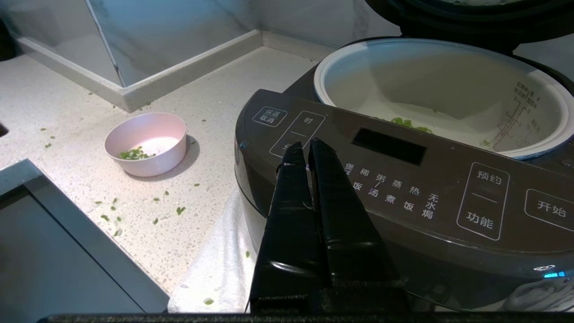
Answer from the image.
A grasp on the bowl seen at <147, 134> requires a jaw opening of about 12 centimeters.
The estimated depth of the bowl seen at <147, 134> from the camera is 49 centimeters.
